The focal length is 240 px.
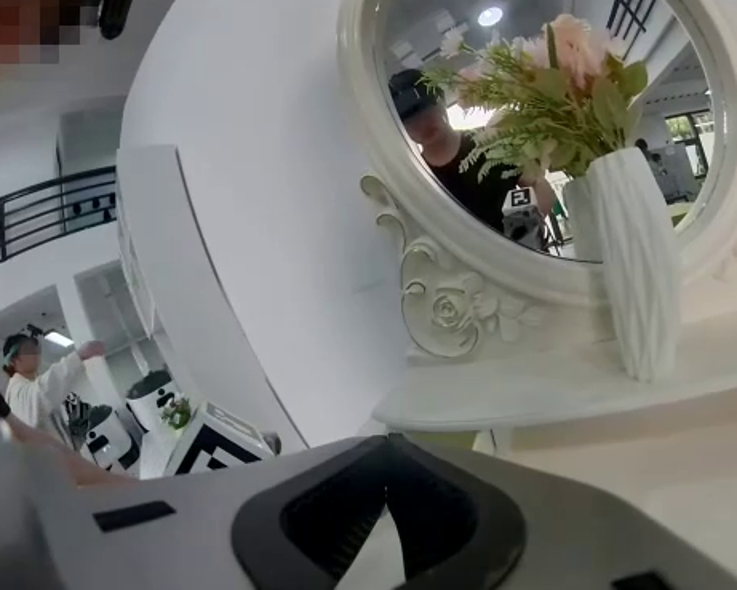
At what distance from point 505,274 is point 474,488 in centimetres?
26.5

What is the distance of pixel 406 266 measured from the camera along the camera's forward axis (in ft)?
1.166

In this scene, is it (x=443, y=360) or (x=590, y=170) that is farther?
(x=443, y=360)

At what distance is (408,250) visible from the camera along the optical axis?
0.341 metres

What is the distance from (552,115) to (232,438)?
352 millimetres

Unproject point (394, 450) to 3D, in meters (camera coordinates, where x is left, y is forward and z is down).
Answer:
(-0.010, 0.088, 0.064)

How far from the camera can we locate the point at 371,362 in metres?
0.516

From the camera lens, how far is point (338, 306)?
0.521 metres

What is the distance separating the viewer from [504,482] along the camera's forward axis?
5.6cm

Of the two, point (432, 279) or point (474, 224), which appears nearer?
point (474, 224)

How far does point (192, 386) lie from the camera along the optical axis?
0.683 m

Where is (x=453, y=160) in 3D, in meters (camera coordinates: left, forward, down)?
(-0.104, 0.278, -0.172)

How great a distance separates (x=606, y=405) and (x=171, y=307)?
1045 millimetres

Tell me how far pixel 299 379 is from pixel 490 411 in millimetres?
637

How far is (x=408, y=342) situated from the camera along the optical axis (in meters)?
0.435

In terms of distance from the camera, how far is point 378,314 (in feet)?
1.523

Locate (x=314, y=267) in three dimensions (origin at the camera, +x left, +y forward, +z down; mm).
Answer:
(120, 529, -60)

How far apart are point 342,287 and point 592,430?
0.476 metres

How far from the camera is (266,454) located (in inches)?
5.72

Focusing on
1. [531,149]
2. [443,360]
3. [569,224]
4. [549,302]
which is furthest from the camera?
[443,360]

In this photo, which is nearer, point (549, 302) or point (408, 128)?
point (549, 302)

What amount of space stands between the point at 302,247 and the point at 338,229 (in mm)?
113

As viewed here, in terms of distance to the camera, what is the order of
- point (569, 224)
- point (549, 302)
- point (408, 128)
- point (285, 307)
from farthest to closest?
1. point (285, 307)
2. point (408, 128)
3. point (549, 302)
4. point (569, 224)
